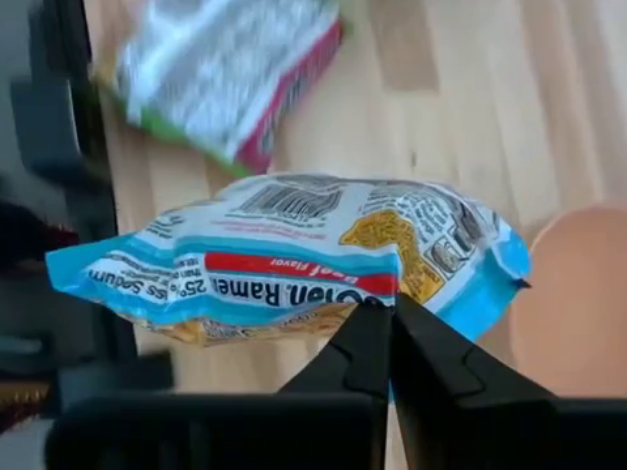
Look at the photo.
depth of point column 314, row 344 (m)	0.275
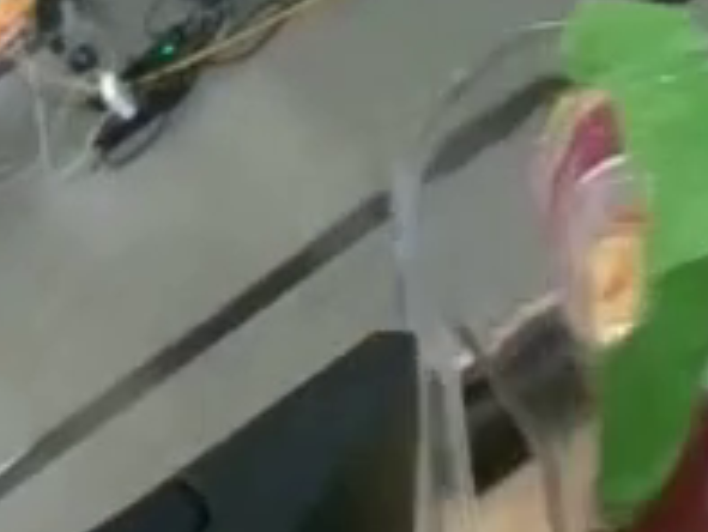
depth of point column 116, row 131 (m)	2.986
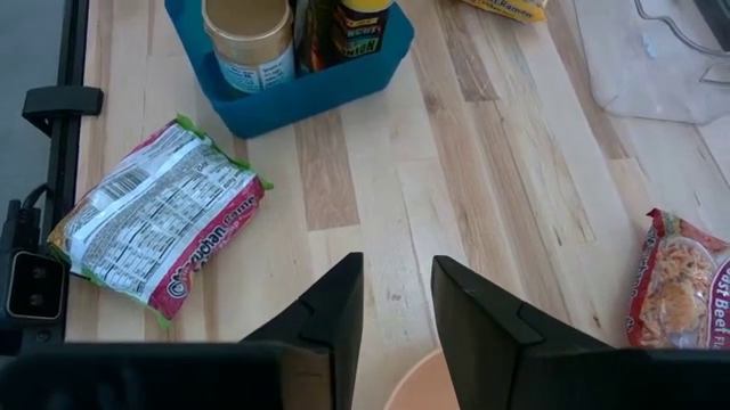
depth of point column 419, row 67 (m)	0.393
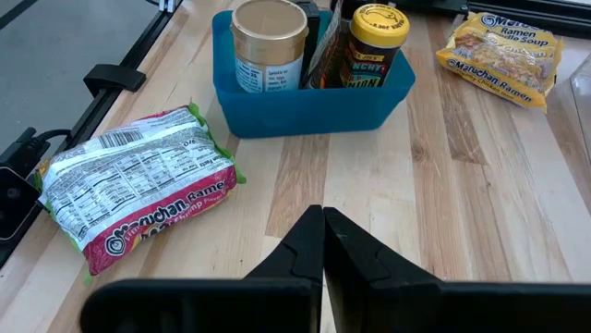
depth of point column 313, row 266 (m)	0.063
